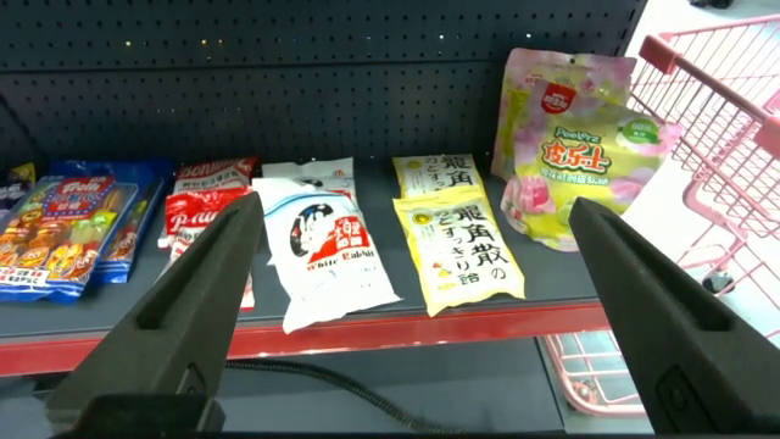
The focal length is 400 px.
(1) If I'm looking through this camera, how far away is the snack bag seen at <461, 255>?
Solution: 50.0 centimeters
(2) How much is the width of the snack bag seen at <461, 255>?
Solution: 11.7 centimeters
